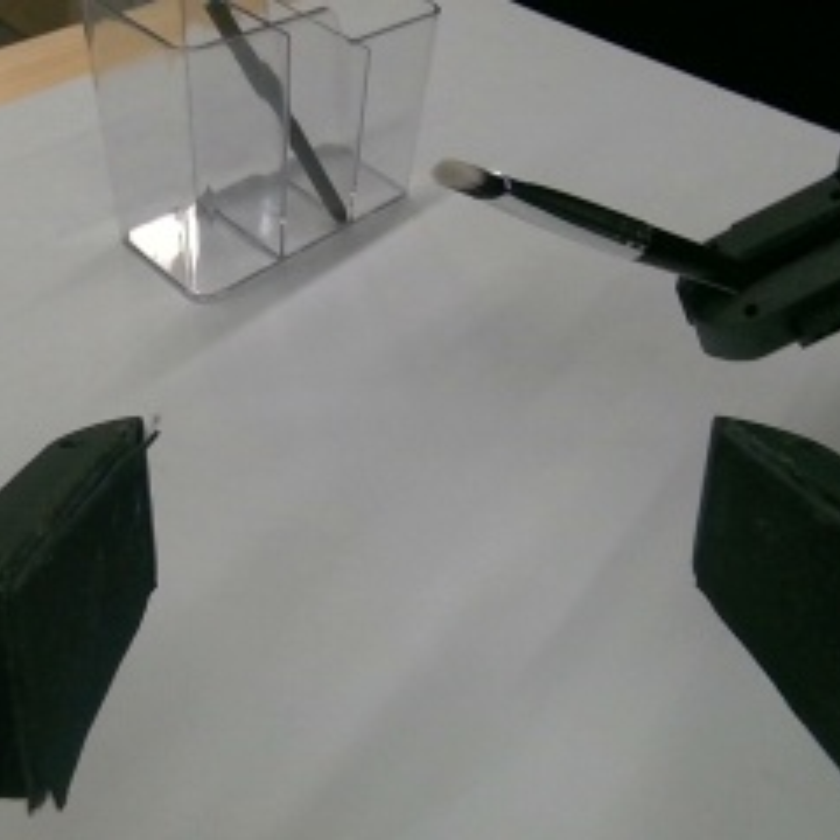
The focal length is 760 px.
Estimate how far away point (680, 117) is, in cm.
44.3
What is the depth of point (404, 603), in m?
0.224
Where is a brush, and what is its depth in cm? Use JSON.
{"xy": [575, 215], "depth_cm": 13.4}
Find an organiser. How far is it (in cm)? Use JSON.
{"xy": [260, 134], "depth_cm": 26.6}
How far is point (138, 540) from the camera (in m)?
0.091
